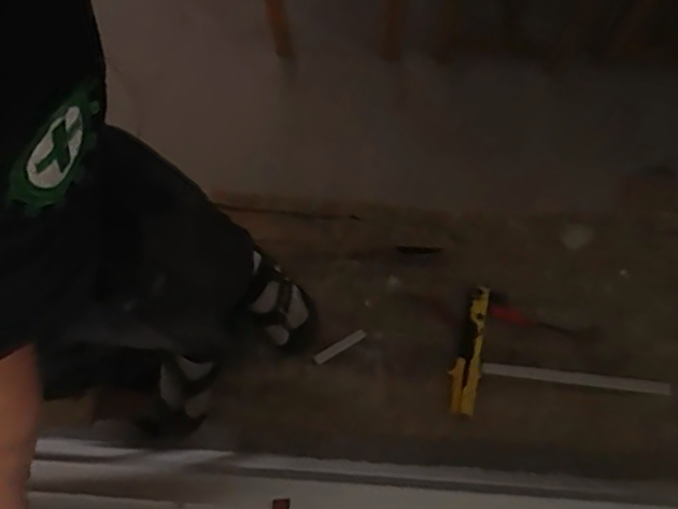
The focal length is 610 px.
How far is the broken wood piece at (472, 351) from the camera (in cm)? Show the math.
Edge pixels: (482, 286), (456, 415)
Real size ≈ 25.4 cm
Size in pixels = √((482 - 456)² + (415 - 286)²) = 132 px
Depth = focal length × real size / size in pixels = 610 × 25.4 / 132 = 117.4 cm
